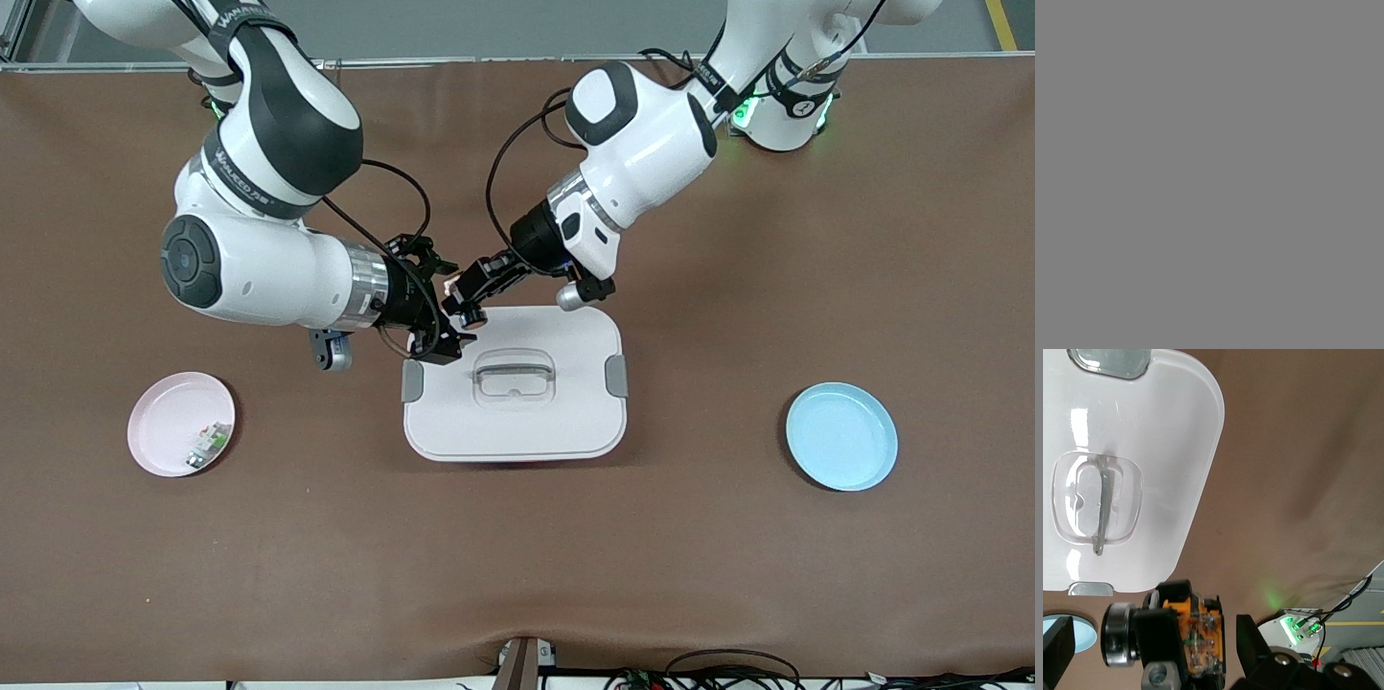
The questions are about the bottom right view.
fingertip plane to the switch at (1186, 633) (inches): 1.3
sideways and up-down gripper shift to the switch at (1186, 633) (inches; positive means right and up): (0.8, -1.1)
